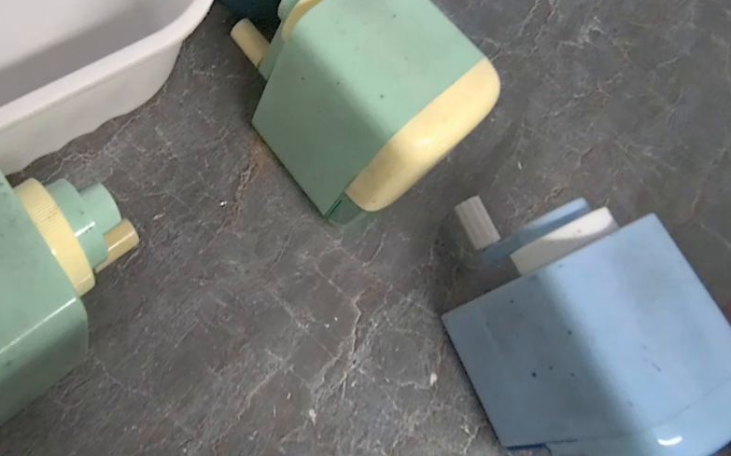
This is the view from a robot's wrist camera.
### Quick check: how far is pixel (344, 279) from pixel (286, 292) in metres? Number only.
0.026

### Pixel (274, 356) — depth in metres? Number only.
0.244

### Could you check if pixel (286, 292) is closer to the camera than 0.2 m?
no

### the depth at pixel (14, 324) in metres? Number only.
0.140

### i need the depth for pixel (344, 279)
[metres] Number only.
0.266

### Depth of pixel (615, 262) from the viewer in metres? Number only.
0.219

### What is the Euclidean distance between pixel (46, 144) and pixel (234, 373) in metres? Number only.
0.106

### Taking depth into account, what's the distance between pixel (615, 262) and pixel (274, 356) in metres? Number only.
0.120

